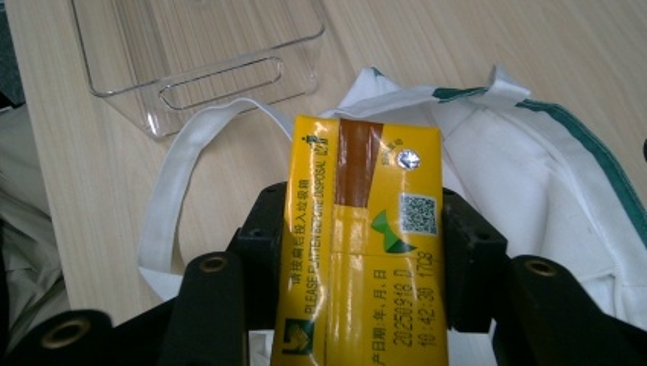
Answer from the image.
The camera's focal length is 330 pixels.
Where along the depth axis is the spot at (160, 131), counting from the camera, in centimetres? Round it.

26

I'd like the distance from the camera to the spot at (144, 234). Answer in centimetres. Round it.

24

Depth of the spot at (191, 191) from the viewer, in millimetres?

266

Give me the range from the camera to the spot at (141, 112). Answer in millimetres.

230

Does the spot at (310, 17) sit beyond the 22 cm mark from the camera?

yes

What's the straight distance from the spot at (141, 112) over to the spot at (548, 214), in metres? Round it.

0.29

